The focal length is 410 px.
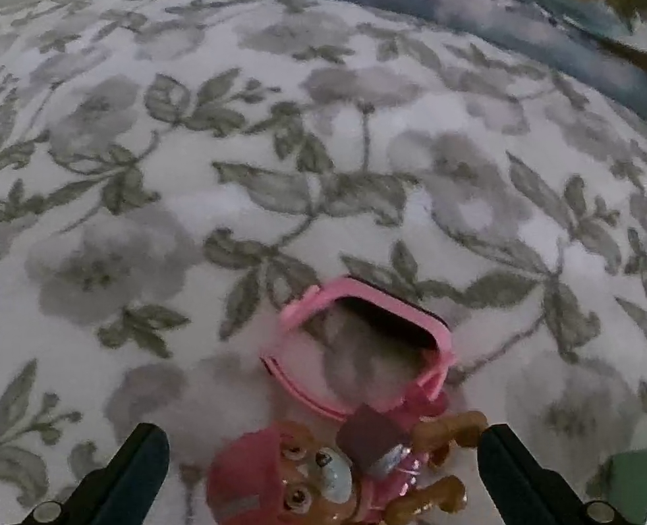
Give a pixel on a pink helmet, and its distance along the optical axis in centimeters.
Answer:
(248, 481), 9.1 centimeters

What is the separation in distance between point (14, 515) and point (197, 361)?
0.109 m

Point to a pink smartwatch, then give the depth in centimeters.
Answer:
(362, 344), 15.0 centimeters

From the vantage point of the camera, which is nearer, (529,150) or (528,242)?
(528,242)

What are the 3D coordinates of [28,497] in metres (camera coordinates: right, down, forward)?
(-0.121, 0.090, 0.110)

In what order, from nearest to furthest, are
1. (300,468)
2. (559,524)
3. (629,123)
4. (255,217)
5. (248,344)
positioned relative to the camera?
(559,524) < (300,468) < (248,344) < (255,217) < (629,123)

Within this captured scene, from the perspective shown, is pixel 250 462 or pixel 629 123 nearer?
pixel 250 462

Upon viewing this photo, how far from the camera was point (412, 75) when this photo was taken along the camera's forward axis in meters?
0.227

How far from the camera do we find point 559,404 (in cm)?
14.3

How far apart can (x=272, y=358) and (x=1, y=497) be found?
5.37 inches

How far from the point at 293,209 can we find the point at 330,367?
70mm

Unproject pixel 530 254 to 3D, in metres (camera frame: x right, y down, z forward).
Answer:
(0.097, -0.006, 0.173)

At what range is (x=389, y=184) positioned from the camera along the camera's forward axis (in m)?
0.182

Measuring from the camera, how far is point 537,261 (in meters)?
0.172

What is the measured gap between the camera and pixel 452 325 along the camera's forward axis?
155 mm

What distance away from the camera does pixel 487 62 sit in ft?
0.804

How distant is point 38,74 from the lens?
0.738 ft

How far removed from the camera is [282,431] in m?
0.098

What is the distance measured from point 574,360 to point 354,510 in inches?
4.72
